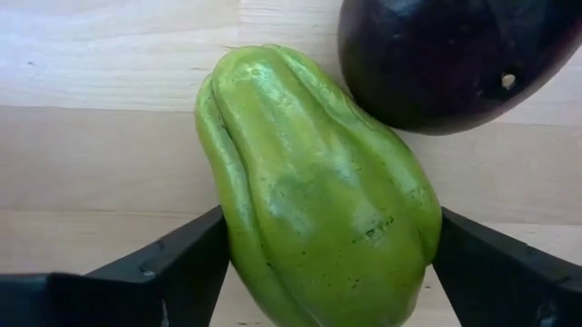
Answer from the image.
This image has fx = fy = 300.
Input: If crop_x is updated from the eggplant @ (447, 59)'s center x to the green pepper @ (328, 198)'s center x, does the crop move toward the right or left?
Output: Left.
Input: Seen from the camera, does reaching the eggplant from its left put the hand between the green pepper @ (328, 198) and the eggplant?
Output: Yes.
